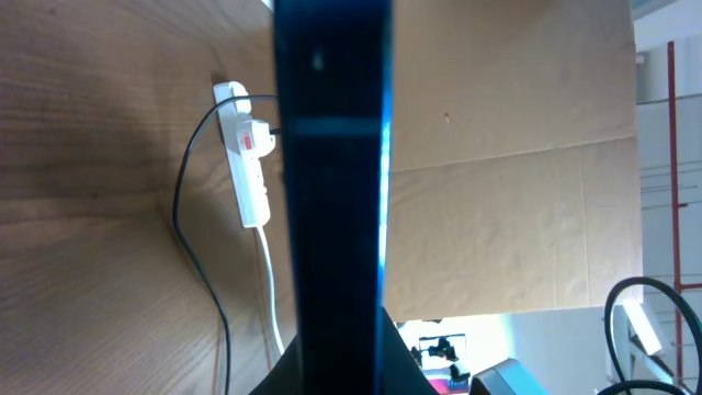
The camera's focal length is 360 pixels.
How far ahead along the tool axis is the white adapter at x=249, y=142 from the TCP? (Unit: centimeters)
40cm
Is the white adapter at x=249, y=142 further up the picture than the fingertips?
Yes
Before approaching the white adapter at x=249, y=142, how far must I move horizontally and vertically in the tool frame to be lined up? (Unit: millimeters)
Left by 142mm, down by 73mm
